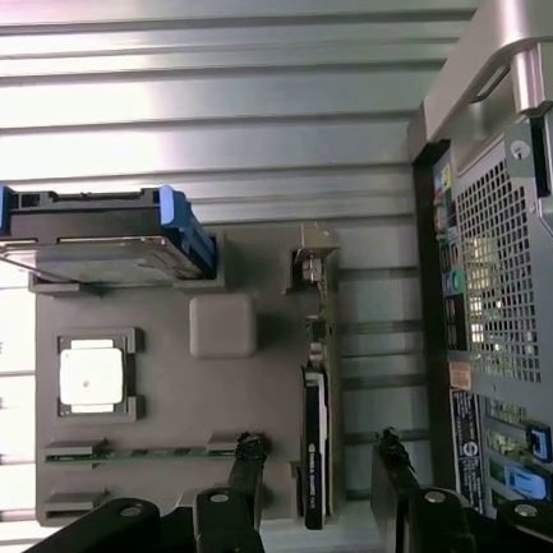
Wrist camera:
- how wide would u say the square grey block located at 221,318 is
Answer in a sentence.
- From the image, the width of the square grey block located at 221,318 is estimated at 30 mm.
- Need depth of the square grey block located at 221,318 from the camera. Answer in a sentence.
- The z-distance from the camera to the square grey block located at 221,318 is 225 mm.
